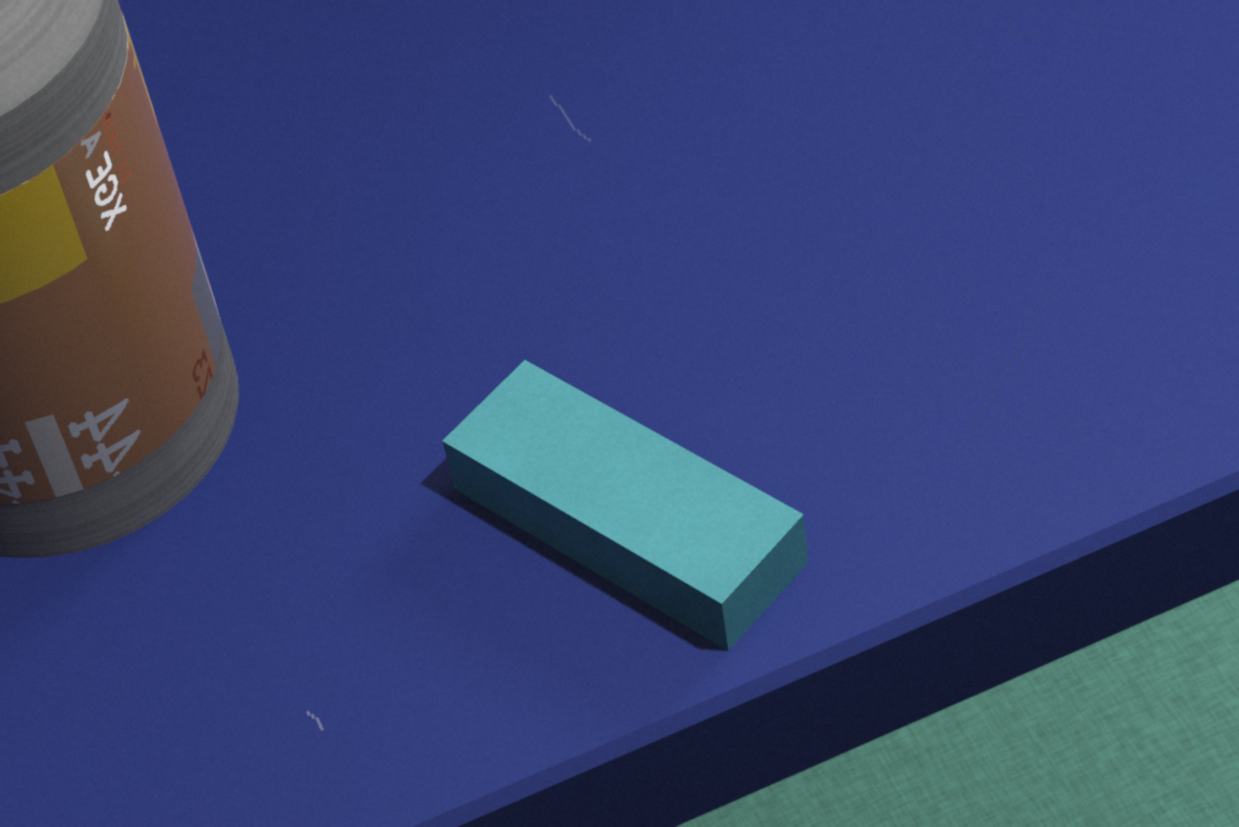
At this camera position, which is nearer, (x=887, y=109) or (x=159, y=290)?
(x=159, y=290)

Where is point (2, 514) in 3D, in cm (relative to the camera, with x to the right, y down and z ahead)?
(-10.3, 1.7, 48.4)

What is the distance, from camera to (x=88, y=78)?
43.4cm

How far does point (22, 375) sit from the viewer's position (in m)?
0.46

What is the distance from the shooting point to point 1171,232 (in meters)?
0.51

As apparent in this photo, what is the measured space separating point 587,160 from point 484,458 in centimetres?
8.3

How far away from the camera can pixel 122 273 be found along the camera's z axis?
1.503ft

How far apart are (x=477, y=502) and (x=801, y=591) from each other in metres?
0.06

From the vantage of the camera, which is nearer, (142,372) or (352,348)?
(142,372)

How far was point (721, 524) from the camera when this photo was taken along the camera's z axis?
46.5 cm

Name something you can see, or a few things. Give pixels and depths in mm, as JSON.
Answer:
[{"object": "block", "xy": [627, 504], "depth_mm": 469}]

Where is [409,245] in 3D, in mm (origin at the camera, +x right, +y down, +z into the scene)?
(-38, -31, 530)

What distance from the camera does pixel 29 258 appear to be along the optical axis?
44.2 centimetres

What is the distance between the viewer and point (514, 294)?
0.52m

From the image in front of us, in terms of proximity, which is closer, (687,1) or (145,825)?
(145,825)

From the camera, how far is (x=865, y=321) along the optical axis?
50.6 cm

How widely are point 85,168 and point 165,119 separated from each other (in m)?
0.12

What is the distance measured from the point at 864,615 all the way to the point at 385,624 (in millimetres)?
78
